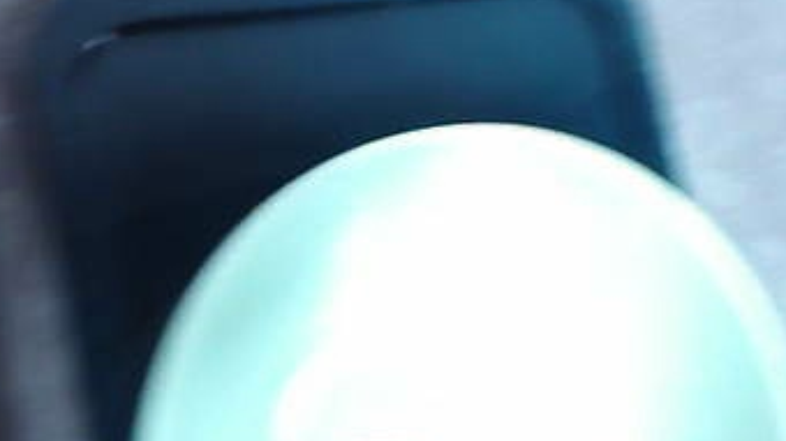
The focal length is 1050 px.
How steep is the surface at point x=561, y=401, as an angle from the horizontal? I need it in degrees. 33
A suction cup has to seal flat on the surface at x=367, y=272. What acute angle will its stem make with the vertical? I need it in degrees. 52
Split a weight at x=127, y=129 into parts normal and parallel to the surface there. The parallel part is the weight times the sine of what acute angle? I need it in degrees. 2
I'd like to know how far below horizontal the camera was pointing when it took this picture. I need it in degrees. 68
